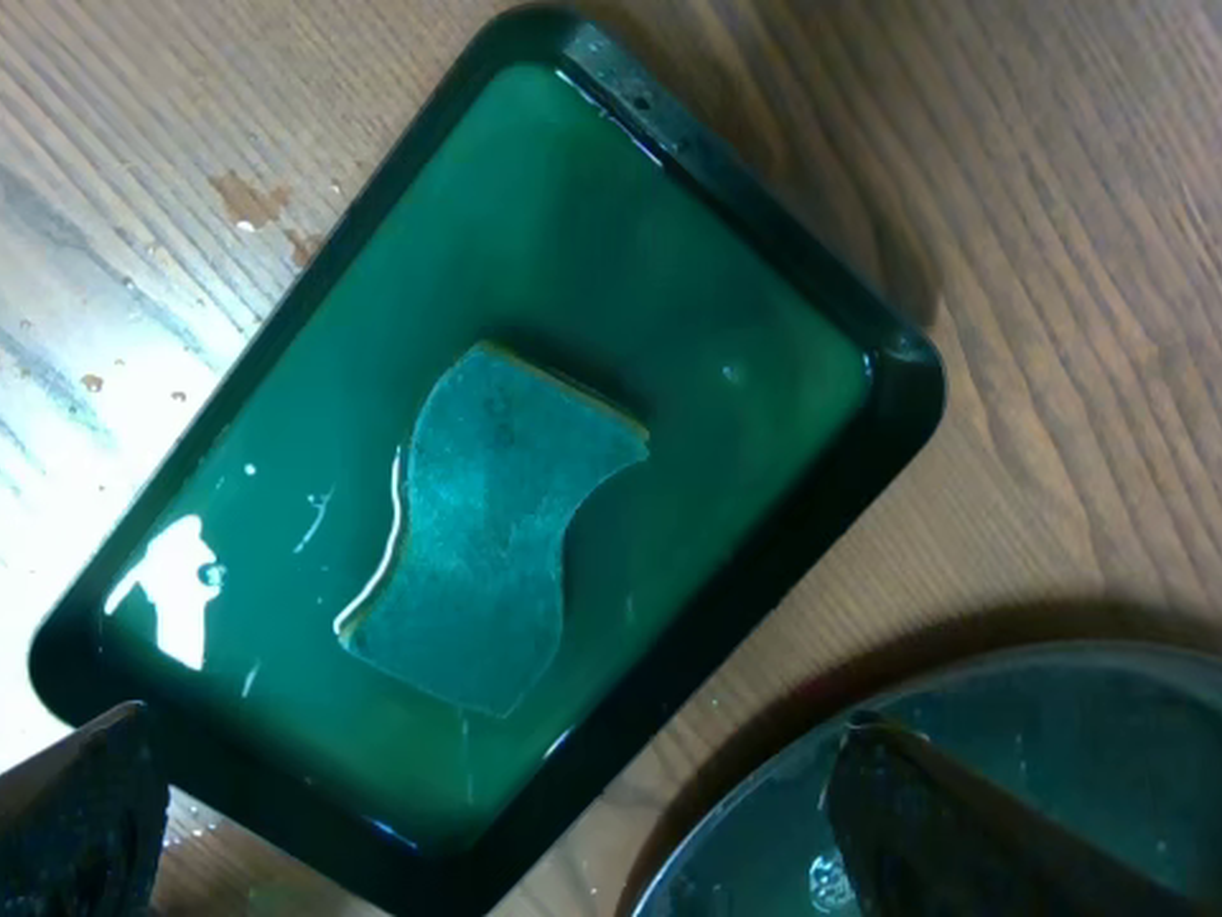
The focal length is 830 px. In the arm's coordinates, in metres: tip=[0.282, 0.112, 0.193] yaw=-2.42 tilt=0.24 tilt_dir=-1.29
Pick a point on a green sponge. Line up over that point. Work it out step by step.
Green sponge: pixel (520, 444)
Spot straight below the gripper: (439, 433)
Error right in the picture ≈ 0.026 m
Error up in the picture ≈ -0.003 m
Picture right, in the arm's axes = (cos(yaw), sin(yaw)) = (cos(-2.42), sin(-2.42)) = (-0.751, -0.661)
Picture up, in the arm's axes = (-sin(yaw), cos(yaw)) = (0.661, -0.751)
Move = error right * picture right + error up * picture up = 0.026 * (-0.751, -0.661) + (-0.003) * (0.661, -0.751) = (-0.022, -0.015) m
New position = tip + move = (0.282, 0.112) + (-0.022, -0.015) = (0.260, 0.097) m
Length of the move = sqrt((-0.022)^2 + (-0.015)^2) = 0.027 m
Lined up before the move (within 0.02 m)? 0.027 >= 0.02, so no
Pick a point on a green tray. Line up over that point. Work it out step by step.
Green tray: pixel (558, 230)
Spot straight below the gripper: (439, 433)
Error right in the picture ≈ 0.041 m
Error up in the picture ≈ 0.064 m
Picture right, in the arm's axes = (cos(yaw), sin(yaw)) = (cos(-2.42), sin(-2.42)) = (-0.751, -0.661)
Picture up, in the arm's axes = (-sin(yaw), cos(yaw)) = (0.661, -0.751)
Move = error right * picture right + error up * picture up = 0.041 * (-0.751, -0.661) + 0.064 * (0.661, -0.751) = (0.012, -0.075) m
New position = tip + move = (0.282, 0.112) + (0.012, -0.075) = (0.294, 0.037) m
Length of the move = sqrt(0.012^2 + (-0.075)^2) = 0.076 m
Lined up before the move (within 0.02 m)? 0.076 >= 0.02, so no
